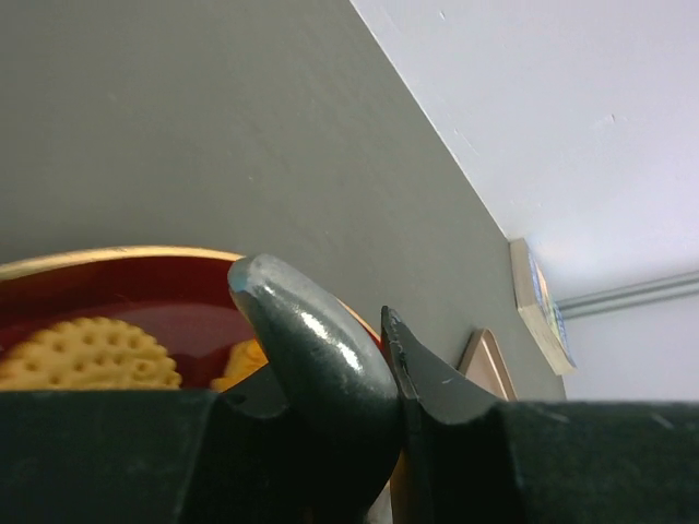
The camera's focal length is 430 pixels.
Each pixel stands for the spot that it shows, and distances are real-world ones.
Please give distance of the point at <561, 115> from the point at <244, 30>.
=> ~37.9 cm
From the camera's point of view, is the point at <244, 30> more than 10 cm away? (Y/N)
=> Y
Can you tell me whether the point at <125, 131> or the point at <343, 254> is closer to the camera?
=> The point at <125, 131>
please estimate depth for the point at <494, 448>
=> ~3.6 cm
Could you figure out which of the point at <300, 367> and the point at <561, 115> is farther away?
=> The point at <561, 115>
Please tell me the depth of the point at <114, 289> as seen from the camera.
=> ~11.9 cm
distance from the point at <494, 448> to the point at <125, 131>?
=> ~16.1 cm
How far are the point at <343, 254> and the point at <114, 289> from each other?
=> ~14.7 cm
